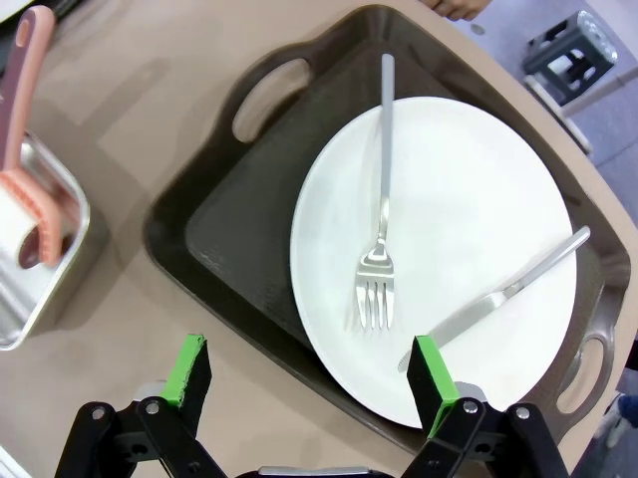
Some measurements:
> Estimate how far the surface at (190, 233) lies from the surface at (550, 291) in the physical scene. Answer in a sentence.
My estimate is 29.7 cm.
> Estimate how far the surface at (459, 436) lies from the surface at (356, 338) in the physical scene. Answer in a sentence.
My estimate is 16.0 cm.
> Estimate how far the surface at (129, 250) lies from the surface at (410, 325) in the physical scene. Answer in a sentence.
My estimate is 20.8 cm.
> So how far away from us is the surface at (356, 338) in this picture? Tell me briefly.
Somewhere near 23.7 cm.
